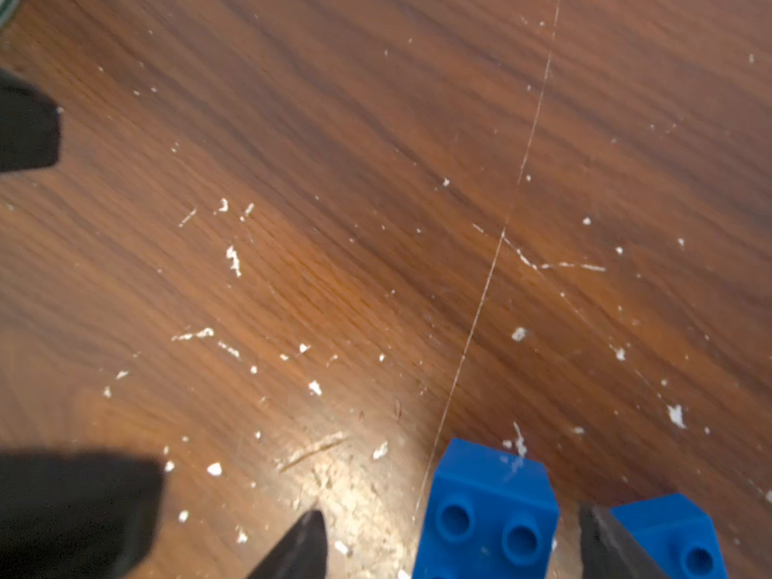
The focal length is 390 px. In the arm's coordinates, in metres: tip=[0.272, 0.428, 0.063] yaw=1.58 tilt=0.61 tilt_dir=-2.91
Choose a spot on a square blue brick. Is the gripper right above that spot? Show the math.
Square blue brick: pixel (487, 540)
Going straight down, the gripper lands at: (442, 534)
Gap right in the image ≈ 0.010 m
Gap up in the image ≈ -0.001 m
Image right, in the arm's axes = (cos(yaw), sin(yaw)) = (cos(1.58), sin(1.58)) = (-0.009, 1.000)
Image up, in the arm's axes = (-sin(yaw), cos(yaw)) = (-1.000, -0.009)
Move = gap right × image right + gap up × image up = 0.010 × (-0.009, 1.000) + (-0.001) × (-1.000, -0.009) = (0.001, 0.010) m
New position = tip + move = (0.272, 0.428) + (0.001, 0.010) = (0.273, 0.438) m
Length of the move = √(0.001² + 0.010²) = 0.010 m
Lined up (within 0.02 m)? 0.010 < 0.02, so yes
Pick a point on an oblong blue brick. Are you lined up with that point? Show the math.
Oblong blue brick: pixel (693, 553)
Going straight down, the gripper lands at: (442, 534)
Gap right in the image ≈ 0.065 m
Gap up in the image ≈ -0.009 m
Image right, in the arm's axes = (cos(yaw), sin(yaw)) = (cos(1.58), sin(1.58)) = (-0.009, 1.000)
Image up, in the arm's axes = (-sin(yaw), cos(yaw)) = (-1.000, -0.009)
Move = gap right × image right + gap up × image up = 0.065 × (-0.009, 1.000) + (-0.009) × (-1.000, -0.009) = (0.008, 0.065) m
New position = tip + move = (0.272, 0.428) + (0.008, 0.065) = (0.280, 0.493) m
Length of the move = √(0.008² + 0.065²) = 0.065 m
Lined up (within 0.02 m)? 0.065 ≥ 0.02, so no
